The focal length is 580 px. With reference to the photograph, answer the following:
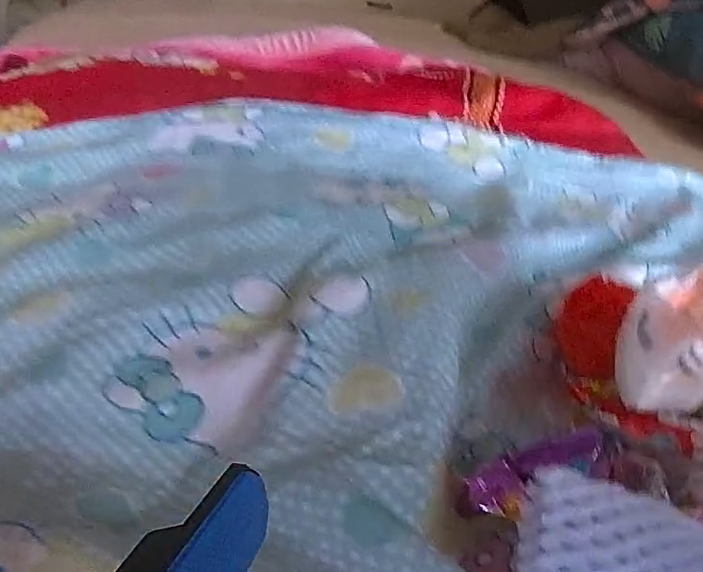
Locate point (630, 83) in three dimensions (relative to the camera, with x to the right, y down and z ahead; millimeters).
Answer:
(715, -555, 1355)

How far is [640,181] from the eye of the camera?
561 mm

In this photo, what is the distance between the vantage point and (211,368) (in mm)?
259

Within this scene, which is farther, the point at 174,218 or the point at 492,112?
the point at 492,112

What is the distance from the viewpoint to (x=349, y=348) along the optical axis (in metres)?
0.264

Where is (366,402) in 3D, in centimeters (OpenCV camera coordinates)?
(0.5, 4.9, 24.3)

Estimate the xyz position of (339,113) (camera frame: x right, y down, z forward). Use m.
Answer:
(-0.015, -0.154, 0.510)

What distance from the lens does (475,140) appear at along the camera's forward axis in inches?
21.21

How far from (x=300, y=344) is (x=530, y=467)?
0.379 ft

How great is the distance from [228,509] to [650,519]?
13.6 cm

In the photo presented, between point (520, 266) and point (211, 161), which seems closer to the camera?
point (520, 266)

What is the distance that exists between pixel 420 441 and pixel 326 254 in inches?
5.68

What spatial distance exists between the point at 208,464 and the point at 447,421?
0.101 metres

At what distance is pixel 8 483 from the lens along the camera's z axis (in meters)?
0.187

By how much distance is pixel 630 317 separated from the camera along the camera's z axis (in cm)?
23.1

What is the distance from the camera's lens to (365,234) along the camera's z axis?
37.0cm

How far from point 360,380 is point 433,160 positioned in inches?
11.78

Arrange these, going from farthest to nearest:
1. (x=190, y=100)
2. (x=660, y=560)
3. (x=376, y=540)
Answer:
(x=190, y=100) → (x=376, y=540) → (x=660, y=560)

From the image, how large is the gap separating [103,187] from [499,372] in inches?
11.52

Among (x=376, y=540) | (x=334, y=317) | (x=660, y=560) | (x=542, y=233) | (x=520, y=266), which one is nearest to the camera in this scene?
(x=660, y=560)

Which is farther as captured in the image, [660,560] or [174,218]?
[174,218]

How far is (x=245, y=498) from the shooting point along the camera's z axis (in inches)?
4.14

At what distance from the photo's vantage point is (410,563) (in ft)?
0.586
